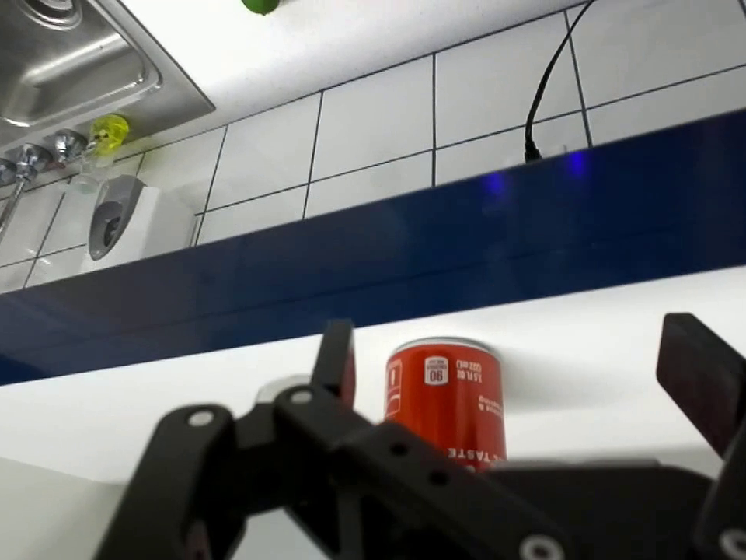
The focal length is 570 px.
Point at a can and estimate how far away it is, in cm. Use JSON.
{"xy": [445, 397], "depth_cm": 24.6}
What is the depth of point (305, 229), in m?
0.312
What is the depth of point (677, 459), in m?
0.412
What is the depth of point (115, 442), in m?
0.450
